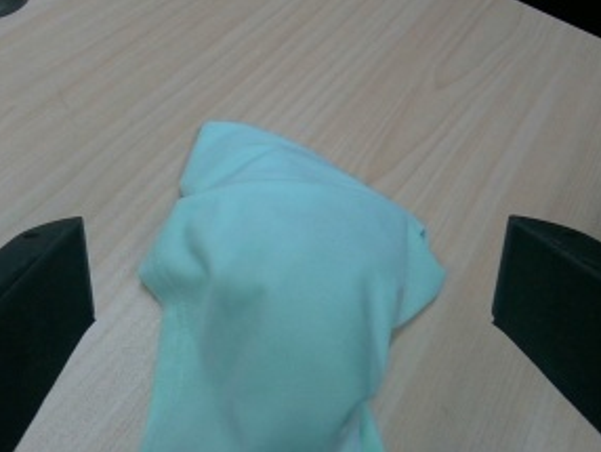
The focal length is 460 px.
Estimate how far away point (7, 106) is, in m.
0.24
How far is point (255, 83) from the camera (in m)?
0.27
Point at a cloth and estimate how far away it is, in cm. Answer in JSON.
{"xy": [284, 286], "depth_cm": 14.0}
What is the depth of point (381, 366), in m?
0.13
